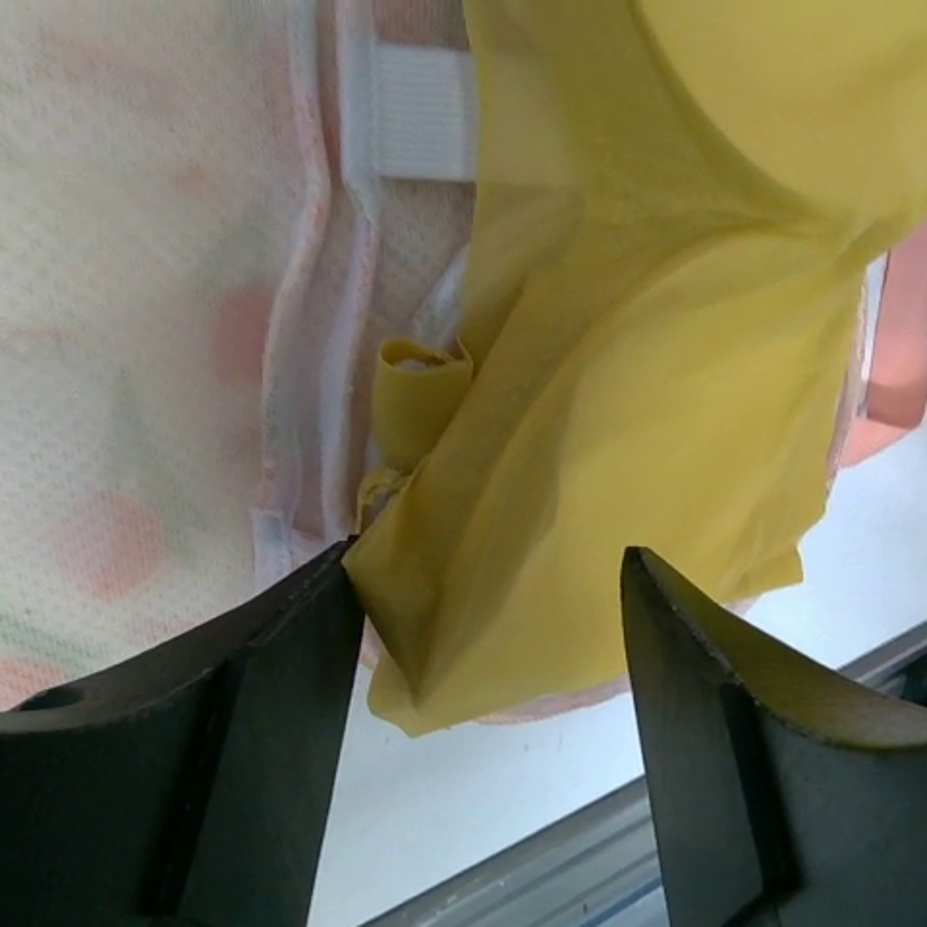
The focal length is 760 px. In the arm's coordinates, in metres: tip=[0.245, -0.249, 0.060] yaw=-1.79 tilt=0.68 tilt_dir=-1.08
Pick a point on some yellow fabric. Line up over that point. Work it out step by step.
Yellow fabric: at (700, 165)
Going straight down, the gripper lands at: (492, 558)
Gap right in the picture ≈ 0.038 m
Gap up in the picture ≈ 0.072 m
Picture right, in the arm's axes = (cos(yaw), sin(yaw)) = (cos(-1.79), sin(-1.79)) = (-0.217, -0.976)
Picture up, in the arm's axes = (-sin(yaw), cos(yaw)) = (0.976, -0.217)
Move = gap right × picture right + gap up × picture up = 0.038 × (-0.217, -0.976) + 0.072 × (0.976, -0.217) = (0.062, -0.053) m
Goal = tip + move = (0.245, -0.249) + (0.062, -0.053) = (0.307, -0.302) m
Length of the move = √(0.062² + (-0.053)²) = 0.082 m
Lined up before moving (within 0.02 m)? 0.082 ≥ 0.02, so no
